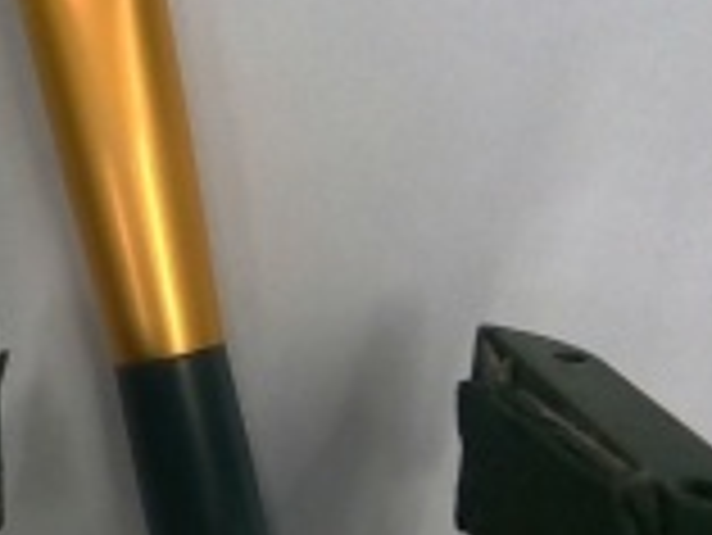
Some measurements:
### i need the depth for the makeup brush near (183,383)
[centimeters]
10.1 centimeters

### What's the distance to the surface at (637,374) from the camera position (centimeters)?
12.9 centimeters

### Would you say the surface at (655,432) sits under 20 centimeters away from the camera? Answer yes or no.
Yes

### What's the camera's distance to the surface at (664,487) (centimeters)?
7.2 centimeters

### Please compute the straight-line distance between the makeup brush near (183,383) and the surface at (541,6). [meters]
0.063 meters

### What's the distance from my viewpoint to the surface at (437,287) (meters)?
0.123 meters

